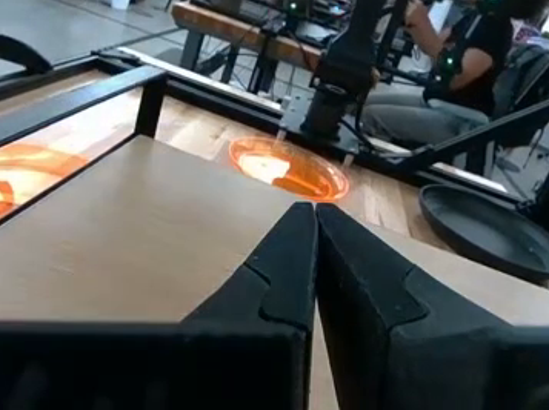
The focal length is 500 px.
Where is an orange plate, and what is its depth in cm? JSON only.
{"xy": [268, 160], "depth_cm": 63.2}
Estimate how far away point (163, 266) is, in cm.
40.4
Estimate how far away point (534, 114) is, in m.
0.73
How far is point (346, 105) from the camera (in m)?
0.72
